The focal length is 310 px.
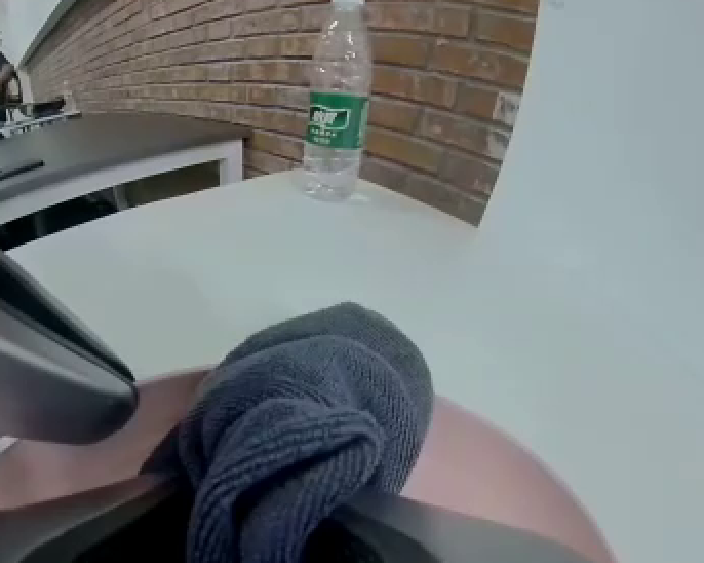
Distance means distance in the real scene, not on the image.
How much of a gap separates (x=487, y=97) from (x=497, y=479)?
0.554m

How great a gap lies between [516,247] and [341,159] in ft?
0.730

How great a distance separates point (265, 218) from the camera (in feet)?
1.015

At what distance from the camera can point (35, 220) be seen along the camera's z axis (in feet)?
1.820

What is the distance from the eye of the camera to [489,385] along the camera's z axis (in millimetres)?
194

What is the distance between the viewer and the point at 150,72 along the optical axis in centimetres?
92.0

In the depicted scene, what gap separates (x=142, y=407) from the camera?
90 mm

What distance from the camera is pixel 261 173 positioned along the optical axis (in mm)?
828

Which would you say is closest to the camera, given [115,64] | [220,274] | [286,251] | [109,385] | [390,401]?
[109,385]

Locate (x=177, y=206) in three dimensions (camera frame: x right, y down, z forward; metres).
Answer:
(-0.183, -0.088, 0.298)

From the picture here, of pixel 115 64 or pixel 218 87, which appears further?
pixel 115 64

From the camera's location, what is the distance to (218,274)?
0.220 meters

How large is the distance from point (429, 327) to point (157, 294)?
0.194 metres

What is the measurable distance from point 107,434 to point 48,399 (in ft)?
0.094

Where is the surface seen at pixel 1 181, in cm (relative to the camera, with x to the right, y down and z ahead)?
(-68.4, -24.5, 35.8)

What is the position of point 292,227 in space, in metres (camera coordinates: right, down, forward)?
(-0.056, -0.054, 0.303)

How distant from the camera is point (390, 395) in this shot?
0.339ft

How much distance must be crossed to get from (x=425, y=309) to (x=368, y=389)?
5.89 inches

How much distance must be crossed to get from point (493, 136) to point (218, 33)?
748 millimetres

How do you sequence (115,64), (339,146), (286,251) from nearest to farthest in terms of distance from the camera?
1. (286,251)
2. (339,146)
3. (115,64)

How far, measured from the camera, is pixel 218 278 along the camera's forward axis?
0.707 ft

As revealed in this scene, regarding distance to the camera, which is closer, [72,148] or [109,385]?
[109,385]

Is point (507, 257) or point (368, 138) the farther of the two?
point (368, 138)
